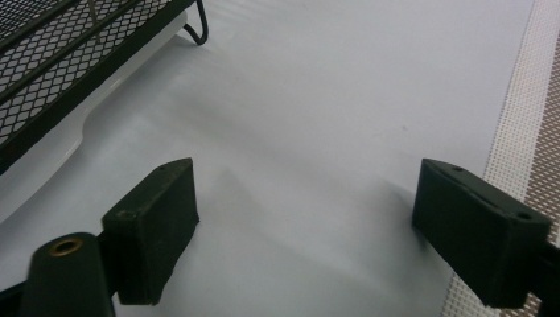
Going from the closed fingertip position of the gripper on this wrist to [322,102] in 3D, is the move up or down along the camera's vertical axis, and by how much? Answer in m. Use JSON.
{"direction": "up", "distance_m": 0.032}

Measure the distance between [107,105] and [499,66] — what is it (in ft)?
0.614

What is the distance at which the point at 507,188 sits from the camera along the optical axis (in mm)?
108

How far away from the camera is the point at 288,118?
0.126 meters

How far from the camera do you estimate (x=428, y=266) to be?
0.315 feet

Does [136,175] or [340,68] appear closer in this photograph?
[136,175]

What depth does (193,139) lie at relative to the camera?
0.122 metres

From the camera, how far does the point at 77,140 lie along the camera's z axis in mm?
114

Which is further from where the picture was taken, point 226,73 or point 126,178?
point 226,73

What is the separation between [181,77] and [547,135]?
0.535ft

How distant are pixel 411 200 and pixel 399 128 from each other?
0.032 meters

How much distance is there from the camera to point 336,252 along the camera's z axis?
0.323ft

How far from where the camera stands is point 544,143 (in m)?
0.117

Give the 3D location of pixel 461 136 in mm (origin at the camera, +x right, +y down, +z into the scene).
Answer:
(76, -9, 120)

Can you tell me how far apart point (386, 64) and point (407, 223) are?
79 mm

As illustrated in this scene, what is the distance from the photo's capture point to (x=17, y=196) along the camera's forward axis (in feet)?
0.331

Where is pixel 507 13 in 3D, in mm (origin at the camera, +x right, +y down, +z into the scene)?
(125, -79, 157)

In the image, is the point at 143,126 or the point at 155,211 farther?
the point at 143,126

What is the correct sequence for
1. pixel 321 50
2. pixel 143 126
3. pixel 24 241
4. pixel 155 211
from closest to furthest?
1. pixel 155 211
2. pixel 24 241
3. pixel 143 126
4. pixel 321 50

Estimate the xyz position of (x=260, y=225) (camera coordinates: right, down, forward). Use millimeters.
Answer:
(-7, 24, 104)

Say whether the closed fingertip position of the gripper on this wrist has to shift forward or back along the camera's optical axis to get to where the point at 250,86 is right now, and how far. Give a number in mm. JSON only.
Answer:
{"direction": "forward", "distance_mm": 23}

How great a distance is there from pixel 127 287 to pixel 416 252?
0.289 feet

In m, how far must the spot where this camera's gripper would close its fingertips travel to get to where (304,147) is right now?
0.013

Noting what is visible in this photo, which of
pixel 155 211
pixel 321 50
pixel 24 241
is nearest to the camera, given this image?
pixel 155 211

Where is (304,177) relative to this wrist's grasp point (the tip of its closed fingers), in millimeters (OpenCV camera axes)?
(1, 1, 0)

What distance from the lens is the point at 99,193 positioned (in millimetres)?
111

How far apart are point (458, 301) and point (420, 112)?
0.245 ft
